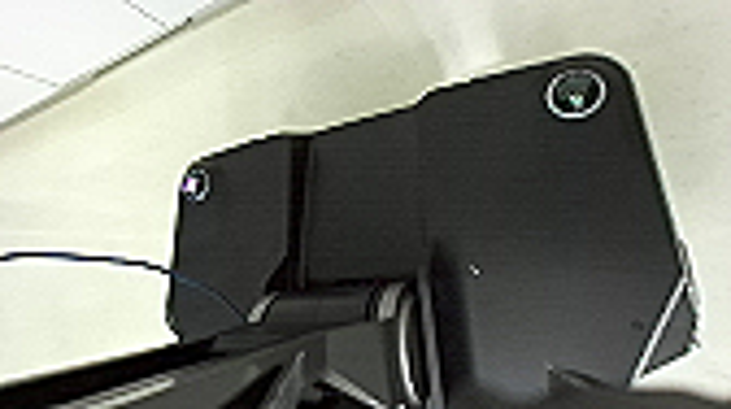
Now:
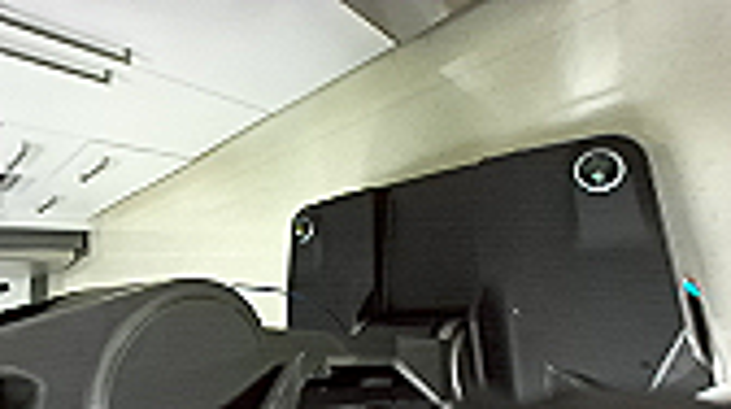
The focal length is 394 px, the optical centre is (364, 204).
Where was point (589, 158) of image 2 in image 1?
[564, 80]
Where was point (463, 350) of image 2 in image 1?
[414, 321]
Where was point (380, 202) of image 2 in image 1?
[299, 150]
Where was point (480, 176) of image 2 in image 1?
[430, 107]
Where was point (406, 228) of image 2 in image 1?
[331, 184]
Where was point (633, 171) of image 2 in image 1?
[615, 93]
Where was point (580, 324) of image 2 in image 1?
[557, 281]
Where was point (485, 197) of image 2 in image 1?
[436, 132]
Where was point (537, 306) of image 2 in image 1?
[503, 263]
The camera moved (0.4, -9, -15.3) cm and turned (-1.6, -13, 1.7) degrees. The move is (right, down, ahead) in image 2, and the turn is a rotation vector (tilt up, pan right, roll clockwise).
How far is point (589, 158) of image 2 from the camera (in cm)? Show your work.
Same point in image 1: (564, 80)
Lens distortion: small
With the camera's turn undone = (564, 80) rotated by (1.6, 13, -1.7) degrees = (692, 38)
Shift in y = 38 - 158 = -120 px
Pixels from centre = 38 - 204 = -166 px
Depth = (focal length · move down - pixels from centre · move ahead) / shift = (394 · (-9) - (-166) · (-15.3)) / (-120) = (-3546 - 2539.8) / (-120) = -6085.8 / (-120) = 50.7 cm
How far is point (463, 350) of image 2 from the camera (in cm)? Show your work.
Same point in image 1: (414, 321)
Lens distortion: small
With the camera's turn undone = (414, 321) rotated by (1.6, 13, -1.7) degrees = (512, 313)
Shift in x = 512 - 463 = 49 px
Pixels from centre = 512 - 364 = 148 px
Depth = (focal length · move right - pixels from centre · move ahead) / shift = (394 · 0.4 - 148 · (-15.3)) / 49 = (157.6 - (-2264.4)) / 49 = 2422 / 49 = 49.4 cm
